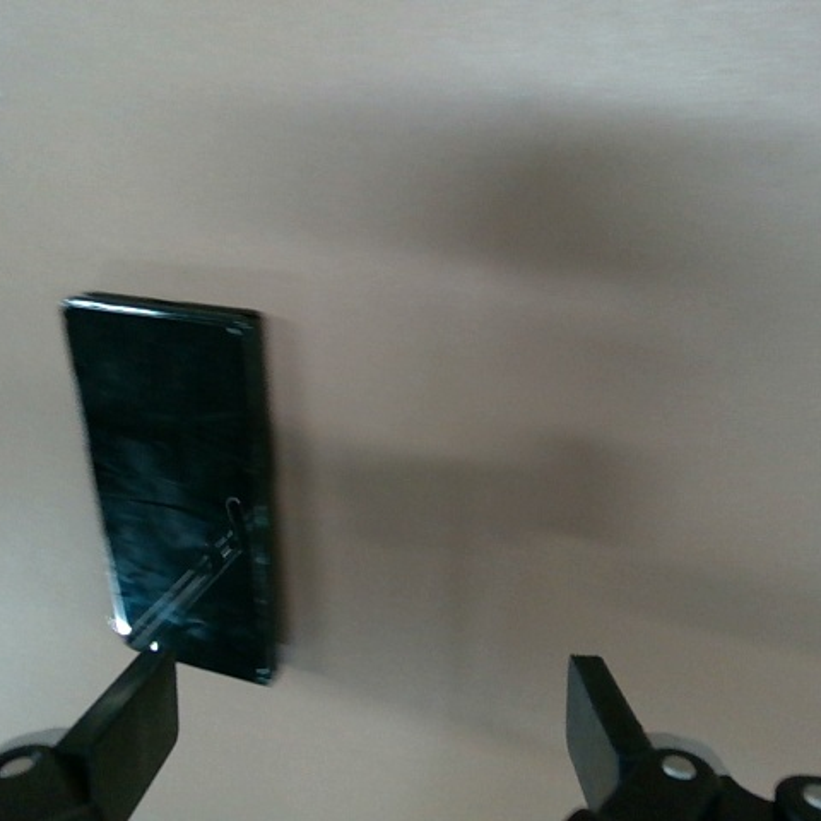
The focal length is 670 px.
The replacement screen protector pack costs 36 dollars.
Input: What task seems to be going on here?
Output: A gripper seems to be reaching for, or has just let go of, a flat black object.
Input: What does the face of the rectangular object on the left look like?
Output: It is dark and glossy, with smudges and reflections on it.
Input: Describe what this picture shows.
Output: A shiny black rectangular object that looks like a phone is on a plain pale surface, with two dark gripper fingers at the bottom and soft shadows to the right.
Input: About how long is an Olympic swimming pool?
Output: An Olympic swimming pool is 50 metres long.
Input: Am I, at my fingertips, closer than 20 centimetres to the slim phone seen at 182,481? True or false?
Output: True
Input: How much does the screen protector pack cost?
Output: It costs 36 dollars.
